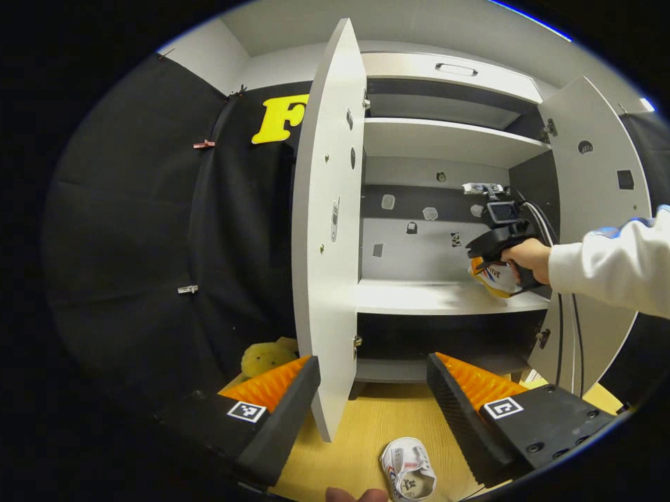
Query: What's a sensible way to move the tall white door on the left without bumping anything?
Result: Swing it slowly by its edge
Query: From this vantage point, how far off is pixel (x=229, y=396)?
Result: 87 millimeters
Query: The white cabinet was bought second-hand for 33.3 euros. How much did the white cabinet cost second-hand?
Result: The white cabinet cost 33.3 euros second-hand.
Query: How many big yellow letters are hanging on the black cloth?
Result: One
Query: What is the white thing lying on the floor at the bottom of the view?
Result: A shoe
Query: Distance from camera to pixel (x=268, y=124): does it exceed 400 millimeters? Write 1 for yes and 0 for no.
Result: 1
